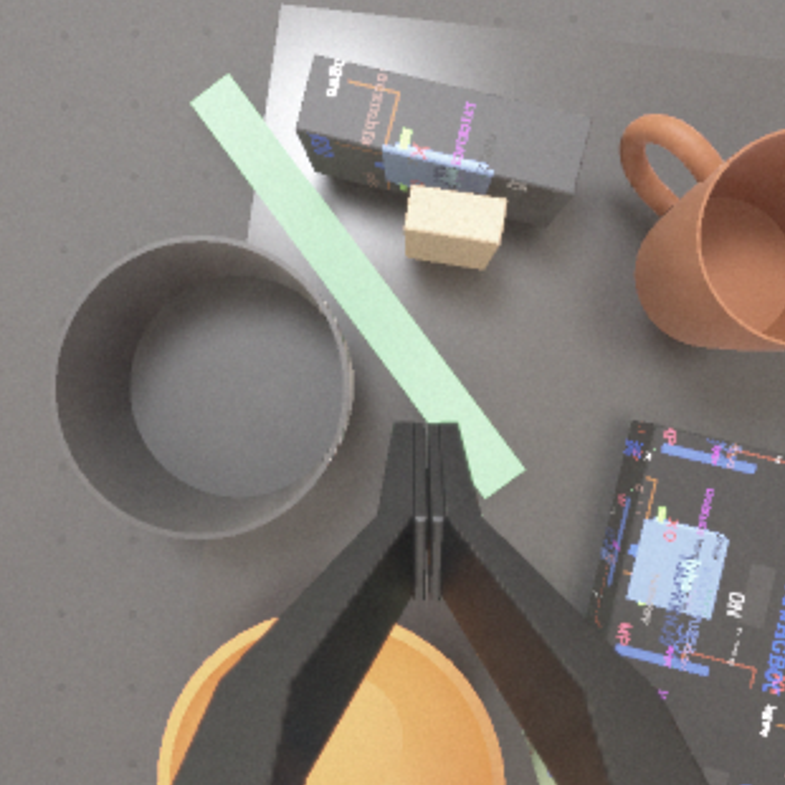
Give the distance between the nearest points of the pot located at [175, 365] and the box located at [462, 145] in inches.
1.9 inches

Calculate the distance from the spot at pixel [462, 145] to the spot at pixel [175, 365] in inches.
6.2 inches

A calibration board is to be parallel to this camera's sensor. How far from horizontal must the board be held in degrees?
2°

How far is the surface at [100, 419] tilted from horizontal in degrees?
85°

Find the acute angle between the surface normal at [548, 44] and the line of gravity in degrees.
1°

